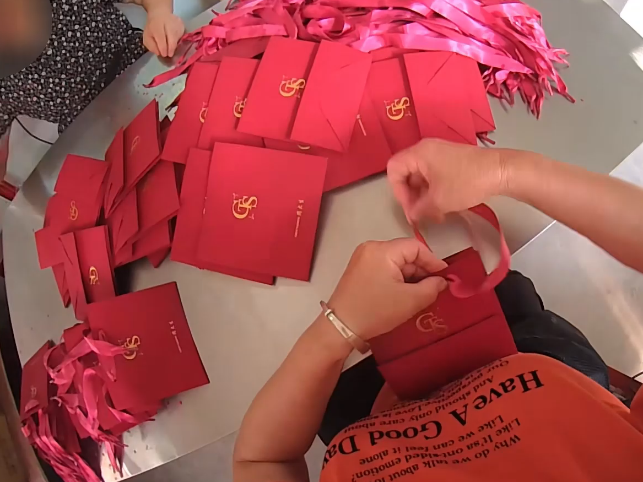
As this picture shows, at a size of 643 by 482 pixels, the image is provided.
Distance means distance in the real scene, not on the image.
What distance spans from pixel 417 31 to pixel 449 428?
0.45 meters

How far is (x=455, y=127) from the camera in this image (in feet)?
1.18

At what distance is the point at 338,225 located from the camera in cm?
39.2

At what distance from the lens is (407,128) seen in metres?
0.38

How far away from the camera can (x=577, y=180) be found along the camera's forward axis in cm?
20.8

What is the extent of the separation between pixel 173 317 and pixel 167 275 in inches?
2.46

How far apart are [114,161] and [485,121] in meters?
0.53

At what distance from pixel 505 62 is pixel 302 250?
36.3 cm

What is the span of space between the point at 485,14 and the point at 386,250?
361mm

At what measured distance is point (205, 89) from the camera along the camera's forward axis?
0.40m

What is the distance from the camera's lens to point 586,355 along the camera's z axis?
1.074 feet

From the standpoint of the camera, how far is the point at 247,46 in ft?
1.43

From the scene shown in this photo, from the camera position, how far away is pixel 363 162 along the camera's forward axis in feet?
1.24

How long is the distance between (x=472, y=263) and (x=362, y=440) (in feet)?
0.63

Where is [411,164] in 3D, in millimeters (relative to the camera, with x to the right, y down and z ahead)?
(81, -70, 296)

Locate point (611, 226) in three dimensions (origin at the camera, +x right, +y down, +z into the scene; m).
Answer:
(0.226, -0.009, 0.195)

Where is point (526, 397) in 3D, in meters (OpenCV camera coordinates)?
(0.144, 0.121, 0.198)

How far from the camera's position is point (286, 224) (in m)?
0.38
